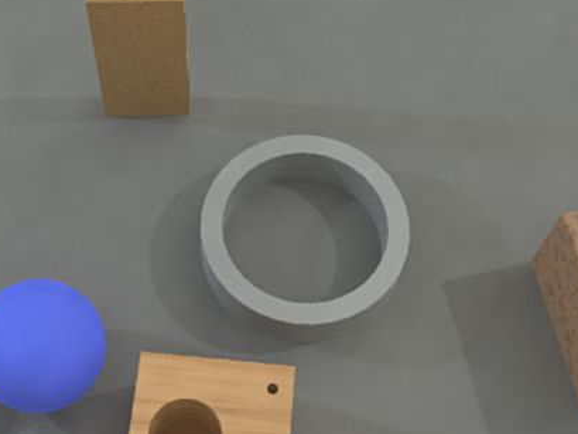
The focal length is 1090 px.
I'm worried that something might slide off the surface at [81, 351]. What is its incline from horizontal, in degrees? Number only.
53
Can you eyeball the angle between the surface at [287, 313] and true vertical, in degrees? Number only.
89
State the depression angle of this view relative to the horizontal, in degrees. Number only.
64
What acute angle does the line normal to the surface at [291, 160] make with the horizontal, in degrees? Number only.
1
